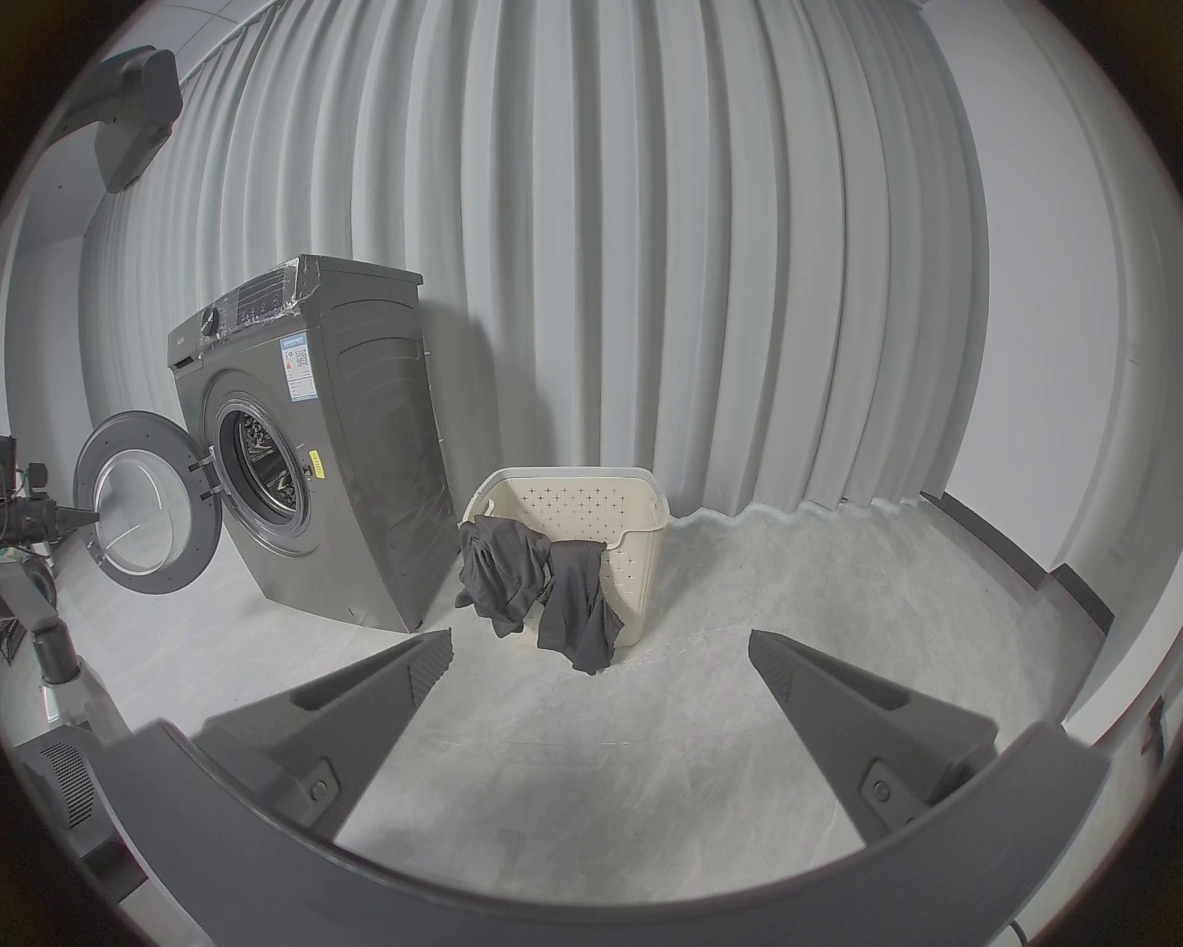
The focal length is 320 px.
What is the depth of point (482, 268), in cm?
78.7
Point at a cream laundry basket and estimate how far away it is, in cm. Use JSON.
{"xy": [618, 508], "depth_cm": 78.5}
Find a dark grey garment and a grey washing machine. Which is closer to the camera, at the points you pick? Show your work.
Dark grey garment: pixel (581, 626), depth ≈ 55.1 cm
Grey washing machine: pixel (310, 439), depth ≈ 45.3 cm
Compare the depths: 45.3 < 55.1
Closer to the camera: grey washing machine
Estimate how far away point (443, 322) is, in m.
0.86
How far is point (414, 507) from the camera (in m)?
0.73
